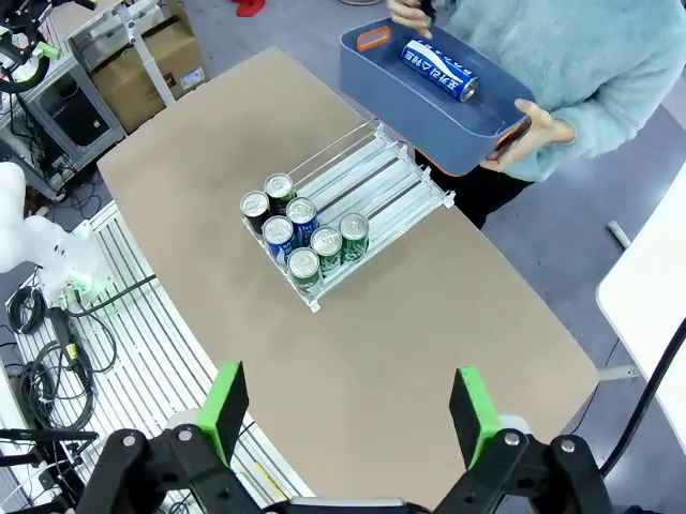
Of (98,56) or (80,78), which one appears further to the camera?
(98,56)

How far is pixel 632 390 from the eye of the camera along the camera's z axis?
58.93 inches

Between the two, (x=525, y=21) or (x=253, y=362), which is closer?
(x=525, y=21)

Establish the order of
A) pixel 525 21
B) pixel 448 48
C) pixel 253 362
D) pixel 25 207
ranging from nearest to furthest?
pixel 525 21 < pixel 448 48 < pixel 253 362 < pixel 25 207

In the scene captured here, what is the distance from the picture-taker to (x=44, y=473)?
676 mm

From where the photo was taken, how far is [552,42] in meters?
0.478

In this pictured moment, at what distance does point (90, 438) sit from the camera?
2.289ft

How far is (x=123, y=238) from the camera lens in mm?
932

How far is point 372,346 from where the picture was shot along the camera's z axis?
714mm

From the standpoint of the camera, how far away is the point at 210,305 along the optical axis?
2.432 ft

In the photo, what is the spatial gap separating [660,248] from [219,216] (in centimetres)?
112.4

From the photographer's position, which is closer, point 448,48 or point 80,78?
point 448,48

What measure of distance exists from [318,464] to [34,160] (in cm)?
222.7

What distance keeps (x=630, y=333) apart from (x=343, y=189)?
75.6cm

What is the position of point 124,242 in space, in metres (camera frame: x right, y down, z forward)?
(-0.586, -0.065, 0.928)

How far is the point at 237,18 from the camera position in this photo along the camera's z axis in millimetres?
2193

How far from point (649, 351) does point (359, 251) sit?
0.748 metres

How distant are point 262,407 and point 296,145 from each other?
57.3 cm

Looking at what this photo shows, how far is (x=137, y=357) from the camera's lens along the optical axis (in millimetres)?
837

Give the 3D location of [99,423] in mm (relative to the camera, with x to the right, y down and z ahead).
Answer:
(-612, 396, 780)

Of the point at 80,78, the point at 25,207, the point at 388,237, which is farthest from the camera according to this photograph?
the point at 25,207

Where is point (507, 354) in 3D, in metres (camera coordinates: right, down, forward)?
(0.328, 0.175, 0.703)

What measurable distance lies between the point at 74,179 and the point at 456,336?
217.3 cm
